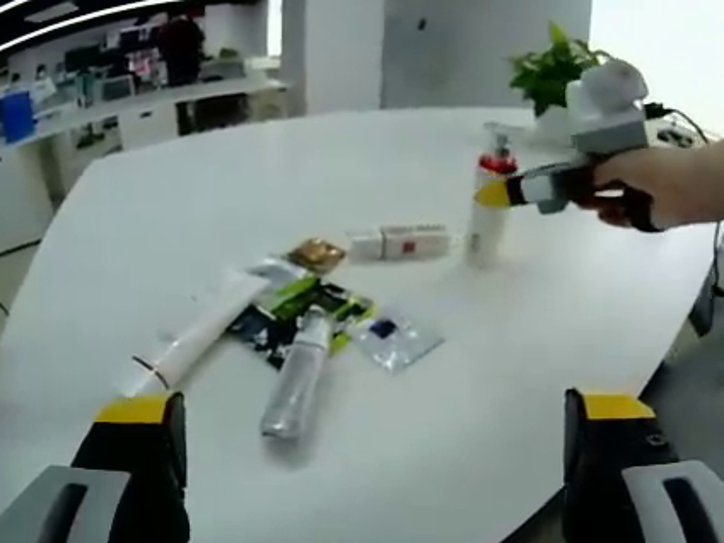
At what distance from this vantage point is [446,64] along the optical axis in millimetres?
2750

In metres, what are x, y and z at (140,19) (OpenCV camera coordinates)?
(-3.534, -3.865, 3.851)

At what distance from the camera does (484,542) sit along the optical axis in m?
0.17

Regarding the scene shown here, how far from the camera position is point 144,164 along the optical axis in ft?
2.46

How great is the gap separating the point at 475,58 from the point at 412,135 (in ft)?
7.26

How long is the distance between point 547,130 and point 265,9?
5.91 m

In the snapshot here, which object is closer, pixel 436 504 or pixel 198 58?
pixel 436 504

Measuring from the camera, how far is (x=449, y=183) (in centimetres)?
63.4

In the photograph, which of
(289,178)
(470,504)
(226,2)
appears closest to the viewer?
(470,504)

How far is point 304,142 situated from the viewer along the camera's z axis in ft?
2.81

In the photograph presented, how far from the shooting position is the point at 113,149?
329.3 centimetres

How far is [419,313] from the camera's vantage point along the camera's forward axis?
349 mm

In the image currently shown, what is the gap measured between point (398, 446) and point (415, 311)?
0.484 feet

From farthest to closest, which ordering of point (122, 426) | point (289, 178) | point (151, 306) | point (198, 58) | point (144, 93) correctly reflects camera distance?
point (198, 58) > point (144, 93) > point (289, 178) > point (151, 306) > point (122, 426)

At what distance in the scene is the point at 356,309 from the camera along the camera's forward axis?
1.148 ft

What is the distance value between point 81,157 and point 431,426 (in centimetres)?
460.1

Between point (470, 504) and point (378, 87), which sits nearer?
point (470, 504)

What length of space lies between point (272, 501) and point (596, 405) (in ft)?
0.65

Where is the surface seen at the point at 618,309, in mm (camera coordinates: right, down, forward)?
(297, 51, 341)

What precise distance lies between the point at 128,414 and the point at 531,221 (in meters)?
0.56

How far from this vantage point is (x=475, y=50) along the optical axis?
8.054ft

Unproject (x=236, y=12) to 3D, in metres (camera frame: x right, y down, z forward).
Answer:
(-2.134, -4.272, 4.645)

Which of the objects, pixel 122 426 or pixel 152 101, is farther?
pixel 152 101
